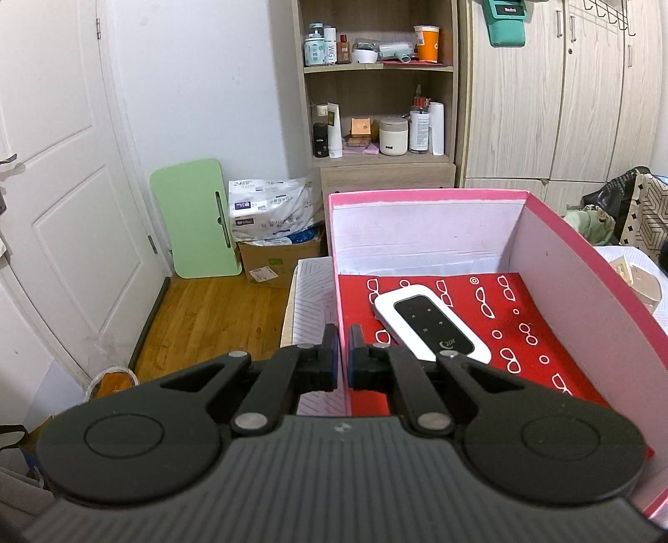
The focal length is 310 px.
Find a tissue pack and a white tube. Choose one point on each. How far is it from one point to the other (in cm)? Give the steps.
Tissue pack: at (272, 208), depth ≈ 116.7 cm
White tube: at (329, 45), depth ≈ 80.1 cm
Difference in the image plane ≈ 51.7 cm
Depth difference = 116.7 - 80.1 = 36.6 cm
Total distance = √(difference in the image plane² + depth difference²) = √(51.7² + 36.6²) = 63.3 cm
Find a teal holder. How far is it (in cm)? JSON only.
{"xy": [505, 18], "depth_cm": 61.7}
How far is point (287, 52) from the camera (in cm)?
104.3
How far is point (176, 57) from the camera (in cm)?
99.6
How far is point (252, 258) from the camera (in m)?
1.366
